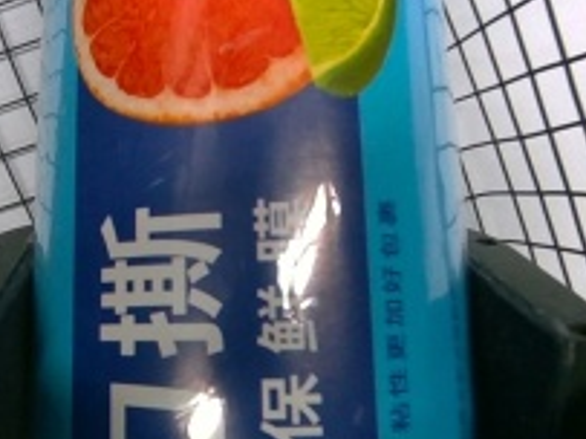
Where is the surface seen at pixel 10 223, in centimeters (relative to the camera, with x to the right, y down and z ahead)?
(-7.9, 0.1, 16.5)

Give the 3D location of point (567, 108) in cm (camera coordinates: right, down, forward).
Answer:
(7.3, -3.0, 18.7)

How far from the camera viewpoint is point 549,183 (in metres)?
0.188

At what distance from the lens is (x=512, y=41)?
184 mm

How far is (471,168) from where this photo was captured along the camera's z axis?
0.605ft

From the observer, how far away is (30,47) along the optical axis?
0.535 ft

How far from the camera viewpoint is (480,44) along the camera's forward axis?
7.20 inches

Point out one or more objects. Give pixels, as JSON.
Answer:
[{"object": "long blue cling-film box", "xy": [252, 244]}]

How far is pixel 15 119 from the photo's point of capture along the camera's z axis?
16.4 centimetres

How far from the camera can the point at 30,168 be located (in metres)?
0.165

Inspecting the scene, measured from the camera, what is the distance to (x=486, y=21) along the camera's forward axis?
18.3 centimetres
